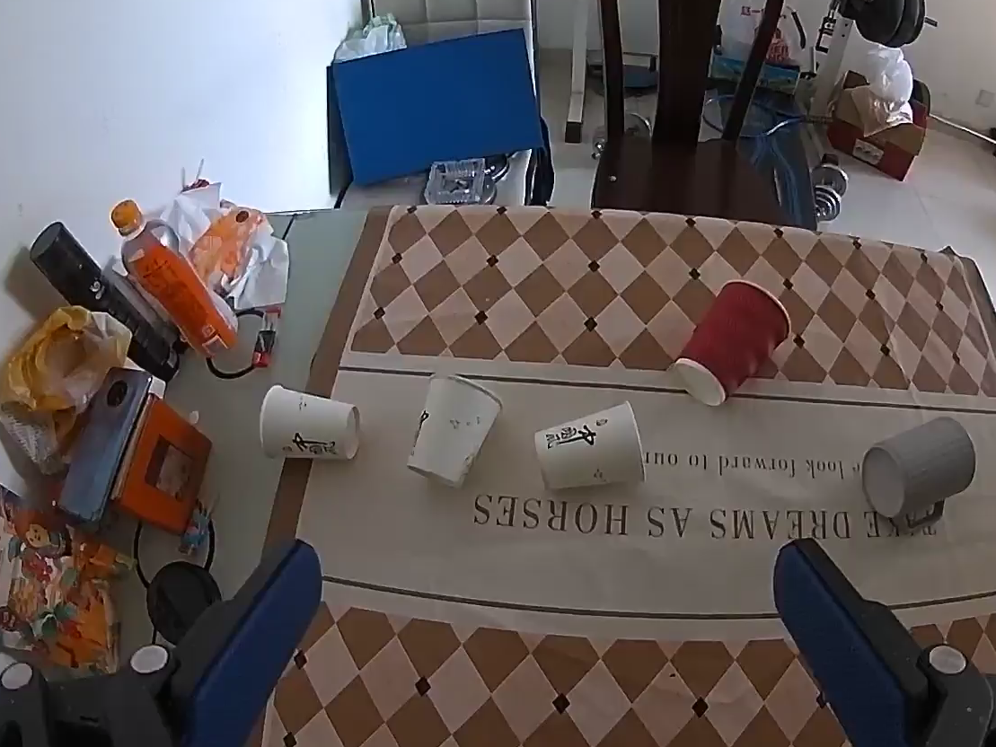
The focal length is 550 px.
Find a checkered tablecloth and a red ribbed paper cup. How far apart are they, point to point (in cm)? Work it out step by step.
Checkered tablecloth: at (630, 670), depth ≈ 43.0 cm
Red ribbed paper cup: at (733, 341), depth ≈ 51.4 cm
Difference in the image plane ≈ 31.0 cm
Depth difference = 51.4 − 43.0 = 8.4 cm
Straight-line distance = √(difference in the image plane² + depth difference²) = √(31.0² + 8.4²) = 32.1 cm
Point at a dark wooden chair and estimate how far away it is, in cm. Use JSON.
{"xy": [684, 78], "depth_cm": 115.1}
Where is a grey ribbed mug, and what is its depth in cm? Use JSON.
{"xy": [918, 464], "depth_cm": 42.8}
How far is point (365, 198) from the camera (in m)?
1.151
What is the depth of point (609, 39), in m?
1.090
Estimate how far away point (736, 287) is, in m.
0.532
